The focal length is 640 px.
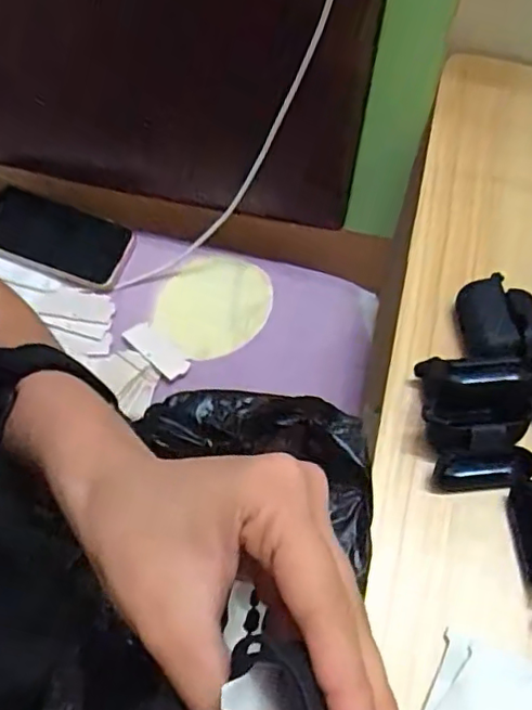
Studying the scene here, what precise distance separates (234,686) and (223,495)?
5.4 cm

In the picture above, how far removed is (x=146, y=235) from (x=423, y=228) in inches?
11.60

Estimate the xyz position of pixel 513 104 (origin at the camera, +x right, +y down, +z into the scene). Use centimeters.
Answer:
(21.8, -21.4, 59.2)

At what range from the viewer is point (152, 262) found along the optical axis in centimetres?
66.1

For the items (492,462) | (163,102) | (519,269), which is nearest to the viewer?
(492,462)

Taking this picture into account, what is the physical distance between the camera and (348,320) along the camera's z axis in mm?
653

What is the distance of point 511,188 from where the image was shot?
527 mm

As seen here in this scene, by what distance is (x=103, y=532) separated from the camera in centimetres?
18.7

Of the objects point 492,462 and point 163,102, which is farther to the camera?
point 163,102

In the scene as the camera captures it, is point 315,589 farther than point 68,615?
No

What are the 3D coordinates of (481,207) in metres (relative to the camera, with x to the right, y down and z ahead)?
(0.172, -0.113, 0.522)

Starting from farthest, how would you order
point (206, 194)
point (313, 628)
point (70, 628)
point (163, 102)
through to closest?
point (206, 194), point (163, 102), point (70, 628), point (313, 628)

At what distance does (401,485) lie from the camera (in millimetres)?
388

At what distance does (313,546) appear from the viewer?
0.564ft

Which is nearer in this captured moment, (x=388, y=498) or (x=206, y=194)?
(x=388, y=498)

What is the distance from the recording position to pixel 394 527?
0.374 meters

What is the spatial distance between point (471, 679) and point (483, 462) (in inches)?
5.12

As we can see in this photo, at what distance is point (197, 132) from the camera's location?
23.97 inches

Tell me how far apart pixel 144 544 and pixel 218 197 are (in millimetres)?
516

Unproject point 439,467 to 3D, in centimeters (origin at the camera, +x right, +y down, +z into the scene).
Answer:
(10.9, 7.1, 38.8)

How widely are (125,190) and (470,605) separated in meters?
0.510

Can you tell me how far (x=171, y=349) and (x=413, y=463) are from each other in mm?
318

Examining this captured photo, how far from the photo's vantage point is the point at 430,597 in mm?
346
